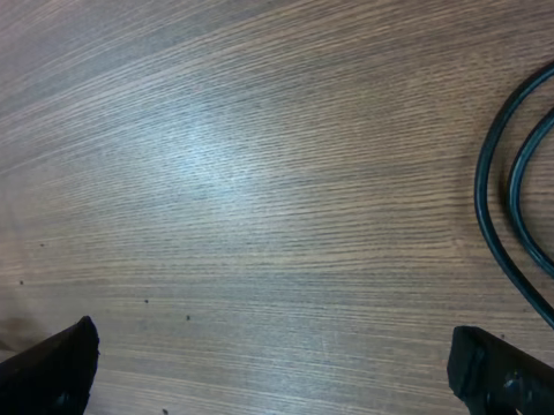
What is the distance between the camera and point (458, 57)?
0.172 meters

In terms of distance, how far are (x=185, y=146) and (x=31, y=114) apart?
159 millimetres

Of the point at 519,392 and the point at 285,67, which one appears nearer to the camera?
the point at 519,392

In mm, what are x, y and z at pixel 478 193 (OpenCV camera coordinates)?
(95, -7, 175)

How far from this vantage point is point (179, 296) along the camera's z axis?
26.8 centimetres

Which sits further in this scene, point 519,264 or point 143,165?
point 143,165

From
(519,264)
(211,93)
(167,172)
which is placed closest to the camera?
(519,264)

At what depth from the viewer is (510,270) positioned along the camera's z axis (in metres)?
0.173

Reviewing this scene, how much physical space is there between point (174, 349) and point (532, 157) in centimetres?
25.6

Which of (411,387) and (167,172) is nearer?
(411,387)

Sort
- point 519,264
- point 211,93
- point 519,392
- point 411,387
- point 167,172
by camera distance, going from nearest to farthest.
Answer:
point 519,392, point 519,264, point 411,387, point 211,93, point 167,172

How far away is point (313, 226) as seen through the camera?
21.6cm

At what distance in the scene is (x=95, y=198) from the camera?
0.951ft

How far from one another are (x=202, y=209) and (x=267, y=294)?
7.0 cm

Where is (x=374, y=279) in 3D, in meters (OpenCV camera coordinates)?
(0.054, 0.040, 0.206)

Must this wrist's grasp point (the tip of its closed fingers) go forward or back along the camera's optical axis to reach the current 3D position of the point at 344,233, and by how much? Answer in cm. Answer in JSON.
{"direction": "forward", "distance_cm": 11.4}

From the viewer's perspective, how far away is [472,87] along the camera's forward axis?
0.172m

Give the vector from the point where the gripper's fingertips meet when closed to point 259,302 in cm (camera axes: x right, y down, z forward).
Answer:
(-1.2, 2.6, 14.5)

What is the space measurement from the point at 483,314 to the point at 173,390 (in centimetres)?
22.5

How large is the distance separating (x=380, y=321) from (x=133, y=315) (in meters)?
0.190

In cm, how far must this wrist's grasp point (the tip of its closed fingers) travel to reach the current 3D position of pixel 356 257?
12.2

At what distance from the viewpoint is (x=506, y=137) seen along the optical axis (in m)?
0.170

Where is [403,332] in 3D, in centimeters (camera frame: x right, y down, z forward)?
(6.9, 6.8, 20.3)

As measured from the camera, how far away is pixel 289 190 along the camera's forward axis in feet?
0.720

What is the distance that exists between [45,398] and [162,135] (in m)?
0.201

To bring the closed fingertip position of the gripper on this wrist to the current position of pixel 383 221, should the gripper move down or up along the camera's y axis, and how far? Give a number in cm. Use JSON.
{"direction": "up", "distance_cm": 2.7}

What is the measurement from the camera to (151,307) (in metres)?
0.282
